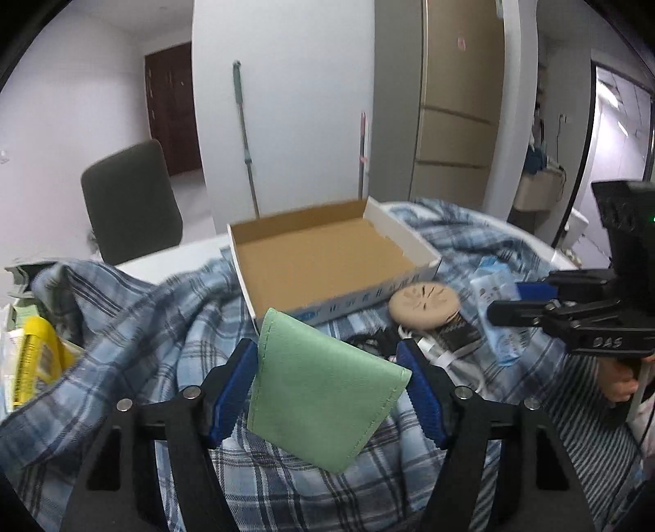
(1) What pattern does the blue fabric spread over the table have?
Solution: It has a plaid pattern of crossing light and dark lines.
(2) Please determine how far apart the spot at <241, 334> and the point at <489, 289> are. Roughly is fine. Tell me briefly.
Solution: Close to 0.24m.
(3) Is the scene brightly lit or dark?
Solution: The scene is brightly lit.
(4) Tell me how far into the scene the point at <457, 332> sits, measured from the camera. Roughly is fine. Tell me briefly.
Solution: 0.23m from the camera.
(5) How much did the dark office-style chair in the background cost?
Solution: Can't tell from the photo.
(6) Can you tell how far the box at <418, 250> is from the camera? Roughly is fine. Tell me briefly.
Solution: Maybe 0.34m.
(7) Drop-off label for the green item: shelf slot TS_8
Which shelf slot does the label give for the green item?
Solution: Shelf slot TS_8
